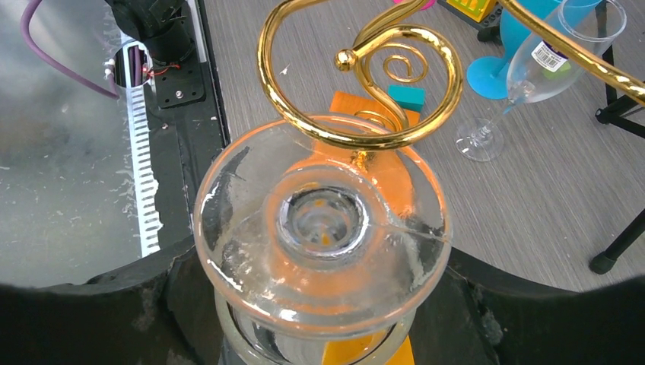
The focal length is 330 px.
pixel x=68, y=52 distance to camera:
20.8 inches
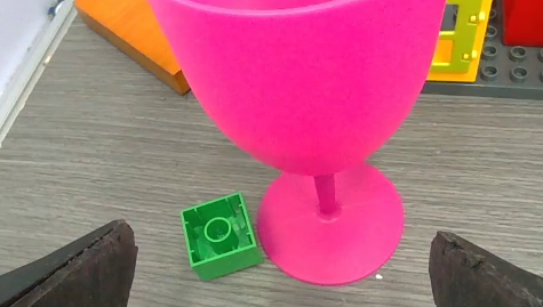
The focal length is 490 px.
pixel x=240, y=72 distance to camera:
4.7 inches
